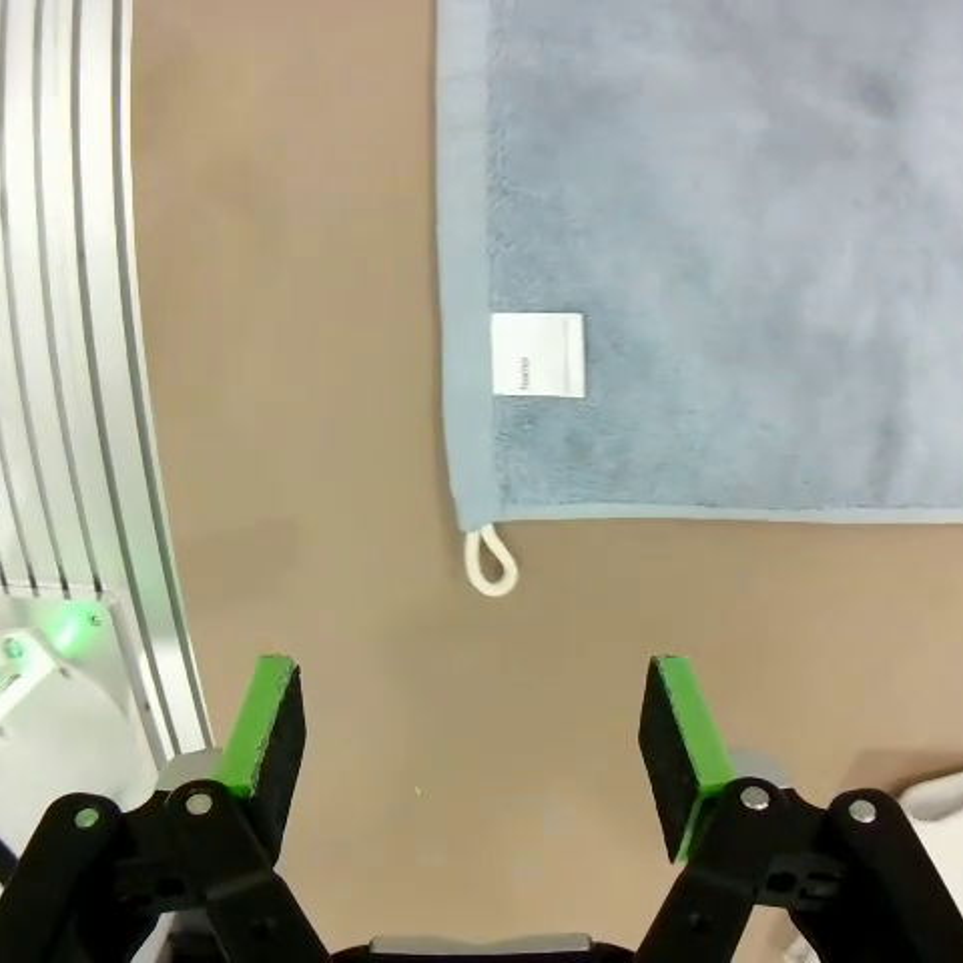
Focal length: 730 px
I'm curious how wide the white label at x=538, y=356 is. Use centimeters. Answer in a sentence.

From the image, the width of the white label at x=538, y=356 is estimated at 3.4 centimeters.

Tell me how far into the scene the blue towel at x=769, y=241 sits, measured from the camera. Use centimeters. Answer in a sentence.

Relative to the camera, the blue towel at x=769, y=241 sits at a depth of 24.2 centimeters.

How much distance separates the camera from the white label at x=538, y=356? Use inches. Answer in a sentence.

The white label at x=538, y=356 appears at a camera distance of 10.4 inches.

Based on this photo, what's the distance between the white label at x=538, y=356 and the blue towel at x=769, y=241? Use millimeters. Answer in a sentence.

The distance of the white label at x=538, y=356 from the blue towel at x=769, y=241 is about 99 millimeters.

